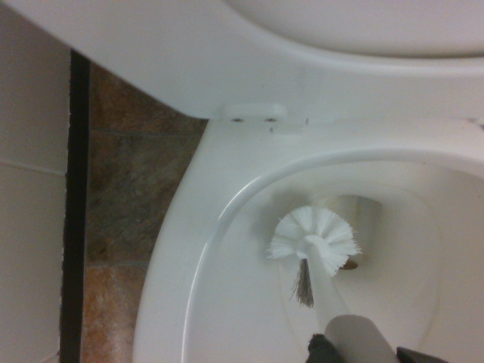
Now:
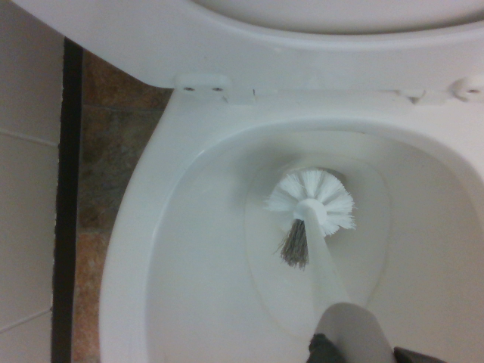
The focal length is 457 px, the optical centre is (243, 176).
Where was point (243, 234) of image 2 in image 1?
[275, 272]
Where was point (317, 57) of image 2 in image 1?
[398, 82]
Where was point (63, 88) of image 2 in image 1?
[69, 113]
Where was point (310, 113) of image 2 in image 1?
[368, 144]
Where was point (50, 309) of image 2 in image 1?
[57, 354]
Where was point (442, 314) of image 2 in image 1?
out of view
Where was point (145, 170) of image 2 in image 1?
[179, 211]
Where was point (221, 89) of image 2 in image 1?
[274, 120]
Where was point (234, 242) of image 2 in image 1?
[266, 282]
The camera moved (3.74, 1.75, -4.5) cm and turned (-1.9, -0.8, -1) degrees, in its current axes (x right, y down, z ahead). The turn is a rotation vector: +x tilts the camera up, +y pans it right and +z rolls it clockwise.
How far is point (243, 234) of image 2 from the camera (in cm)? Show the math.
Match in image 1: (275, 272)
Lens distortion: small
Corrected for the turn = (275, 272) rotated by (1.9, 0.8, 1) degrees = (280, 257)
Disparity in x = 280 - 243 = 37 px
Pixels from centre = 280 - 243 = 37 px
Depth = (focal length * move right - pixels from centre * move ahead) / disparity = (457 * 3.74 - 37 * (-4.5)) / 37 = (1709.18 - (-166.5)) / 37 = 1875.68 / 37 = 50.7 cm
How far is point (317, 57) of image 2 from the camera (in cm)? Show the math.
Match in image 1: (398, 82)
Lens distortion: small
Corrected for the turn = (398, 82) rotated by (1.9, 0.8, 1) degrees = (408, 68)
Disparity in x = 408 - 317 = 91 px
Pixels from centre = 408 - 243 = 165 px
Depth = (focal length * move right - pixels from centre * move ahead) / disparity = (457 * 3.74 - 165 * (-4.5)) / 91 = (1709.18 - (-742.5)) / 91 = 2451.68 / 91 = 26.9 cm
